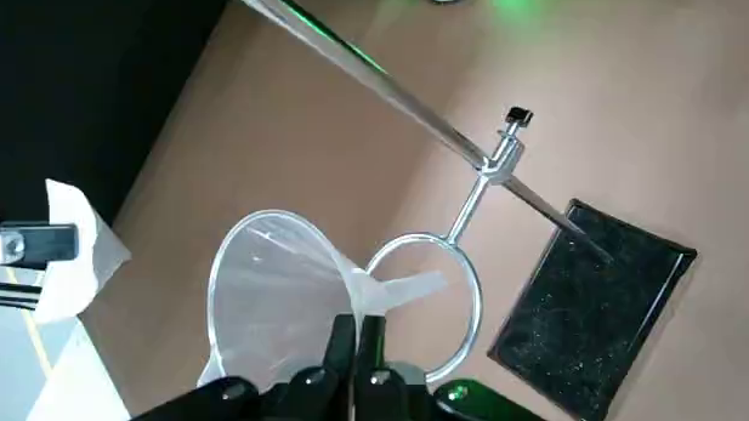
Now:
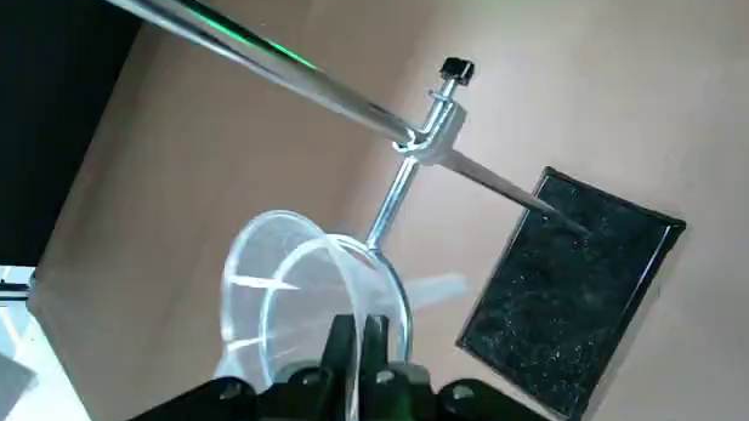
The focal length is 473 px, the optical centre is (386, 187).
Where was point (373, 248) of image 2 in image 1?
[452, 243]
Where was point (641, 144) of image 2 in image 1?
[658, 182]
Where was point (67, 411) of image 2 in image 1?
[109, 412]
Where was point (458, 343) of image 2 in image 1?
[489, 353]
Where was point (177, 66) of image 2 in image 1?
[232, 96]
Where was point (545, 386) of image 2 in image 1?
[569, 394]
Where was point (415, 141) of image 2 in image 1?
[488, 165]
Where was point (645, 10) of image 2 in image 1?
[662, 66]
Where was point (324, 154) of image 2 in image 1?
[369, 181]
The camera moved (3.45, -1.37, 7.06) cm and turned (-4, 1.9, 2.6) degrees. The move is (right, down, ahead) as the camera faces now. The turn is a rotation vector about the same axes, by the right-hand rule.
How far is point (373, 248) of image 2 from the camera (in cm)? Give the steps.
In image 1: (452, 243)
Lens distortion: small
Corrected for the turn = (452, 243) rotated by (4, -1.9, -2.6) degrees = (437, 207)
Shift in x = 437 - 373 = 64 px
Pixels from centre = 437 - 386 = 51 px
Depth = (focal length × move right - pixels from centre × move ahead) / shift = (473 × 3.45 - 51 × 7.06) / 64 = (1631.85 - 360.06) / 64 = 1271.79 / 64 = 19.9 cm
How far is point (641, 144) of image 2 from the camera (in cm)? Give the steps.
In image 1: (658, 182)
Lens distortion: small
Corrected for the turn = (658, 182) rotated by (4, -1.9, -2.6) degrees = (637, 137)
Shift in y = 137 - 144 = -7 px, too small to triangulate
Depth ≈ 44.2 cm
